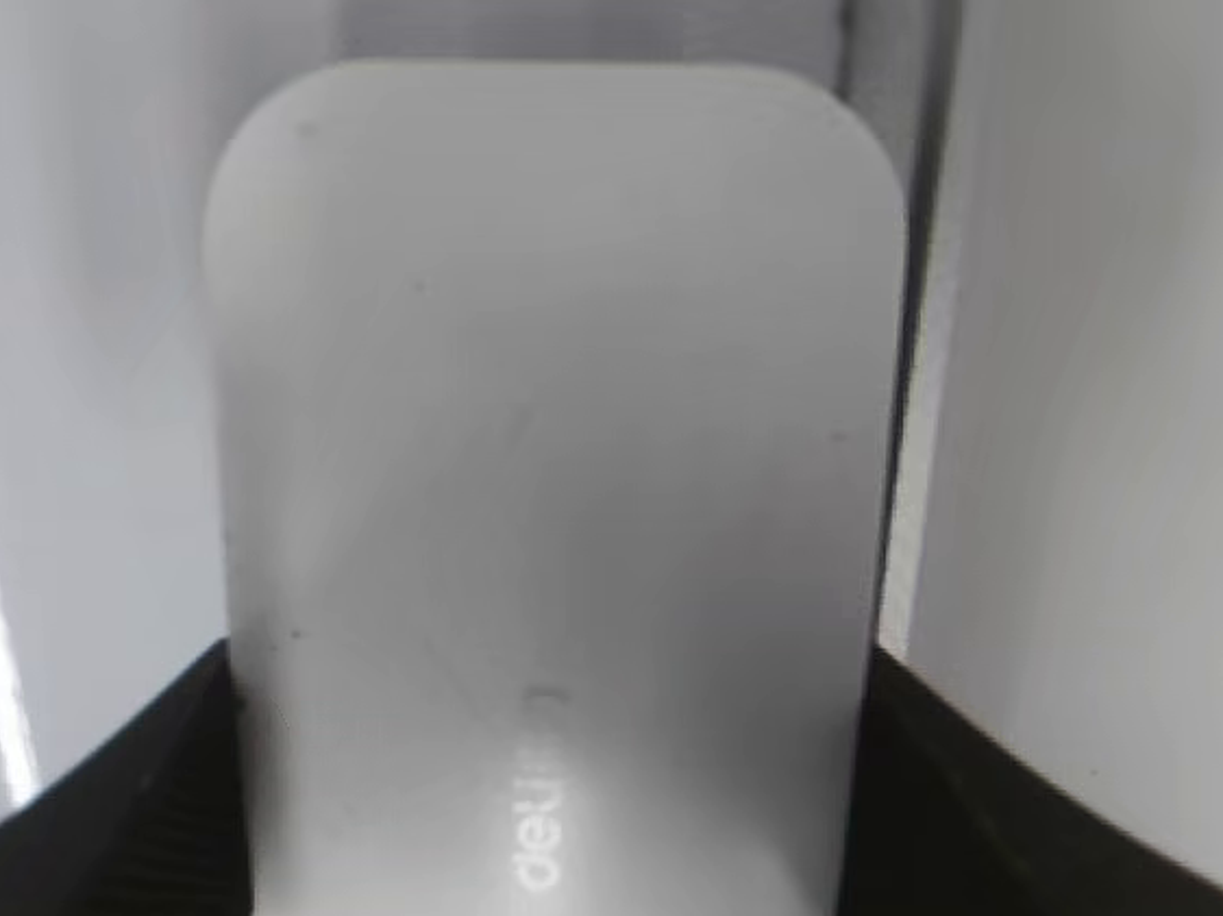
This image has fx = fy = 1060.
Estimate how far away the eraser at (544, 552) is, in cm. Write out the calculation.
True span ≈ 6.1 cm
Edge pixels: (229, 552), (878, 552)
Apparent span = 878 - 229 = 649 px
Distance = focal length × true span / apparent span = 1060 × 6.1 / 649 = 10.0 cm
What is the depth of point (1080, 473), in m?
0.16
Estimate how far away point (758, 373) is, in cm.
9.6
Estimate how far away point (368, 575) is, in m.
0.10
